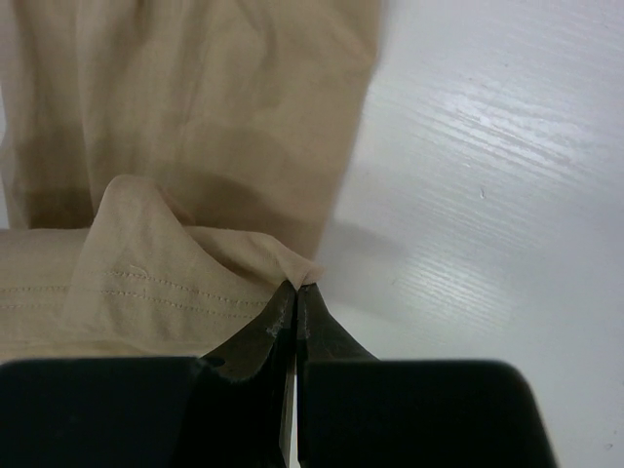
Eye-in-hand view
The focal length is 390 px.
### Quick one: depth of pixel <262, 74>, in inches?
roughly 7 inches

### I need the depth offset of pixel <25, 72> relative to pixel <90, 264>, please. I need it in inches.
roughly 2 inches

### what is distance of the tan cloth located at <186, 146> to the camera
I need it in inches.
roughly 8 inches

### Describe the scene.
A black two-fingered gripper is pinching a fold of tan, stitched fabric. The rest of the fabric lies on a smooth, pale surface. The right side of the surface is mostly empty.

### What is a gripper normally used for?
It is used to grasp and hold objects so they can be moved.

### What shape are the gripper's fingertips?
Tapered to a narrow point

